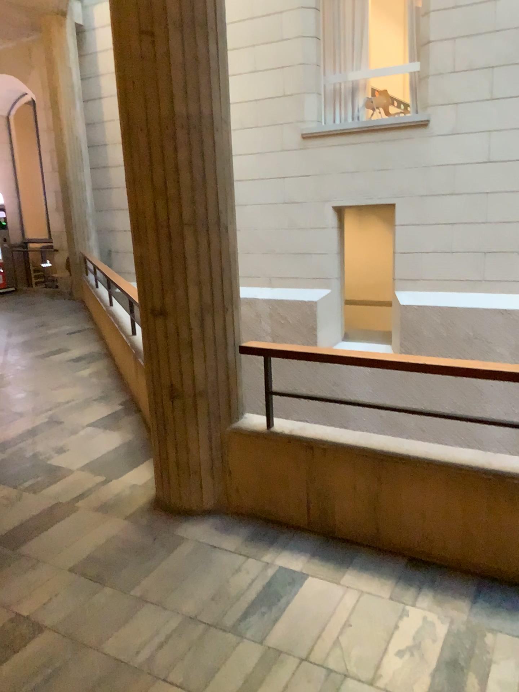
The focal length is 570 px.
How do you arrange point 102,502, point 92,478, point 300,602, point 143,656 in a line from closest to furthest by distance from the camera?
1. point 143,656
2. point 300,602
3. point 102,502
4. point 92,478

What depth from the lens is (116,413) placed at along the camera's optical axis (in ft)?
14.9

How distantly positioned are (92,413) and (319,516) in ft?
7.78

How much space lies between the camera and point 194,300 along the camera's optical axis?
2.82 m

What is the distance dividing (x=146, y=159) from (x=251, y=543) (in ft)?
6.27

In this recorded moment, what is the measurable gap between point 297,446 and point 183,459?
2.03ft

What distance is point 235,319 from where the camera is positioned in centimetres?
311

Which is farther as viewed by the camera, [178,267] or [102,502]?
[102,502]

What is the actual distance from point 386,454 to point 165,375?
3.86 ft

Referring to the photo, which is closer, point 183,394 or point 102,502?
point 183,394

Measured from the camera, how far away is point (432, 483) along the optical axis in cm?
254

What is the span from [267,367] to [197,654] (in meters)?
1.36

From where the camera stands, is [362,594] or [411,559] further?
[411,559]

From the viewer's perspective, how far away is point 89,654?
215 cm

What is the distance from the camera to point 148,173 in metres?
2.71

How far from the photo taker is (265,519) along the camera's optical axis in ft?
9.91

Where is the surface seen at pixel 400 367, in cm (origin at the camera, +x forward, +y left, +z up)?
(257, -63, -13)

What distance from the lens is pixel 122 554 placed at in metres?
2.76

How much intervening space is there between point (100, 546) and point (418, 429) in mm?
1644

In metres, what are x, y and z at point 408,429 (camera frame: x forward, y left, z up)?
(2.66, -0.69, -0.42)

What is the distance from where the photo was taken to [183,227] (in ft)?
9.00

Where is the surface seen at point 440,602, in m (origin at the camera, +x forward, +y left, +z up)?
(2.34, -0.74, -1.08)

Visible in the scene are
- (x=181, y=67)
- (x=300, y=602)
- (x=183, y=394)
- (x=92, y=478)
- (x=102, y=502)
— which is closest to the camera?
(x=300, y=602)
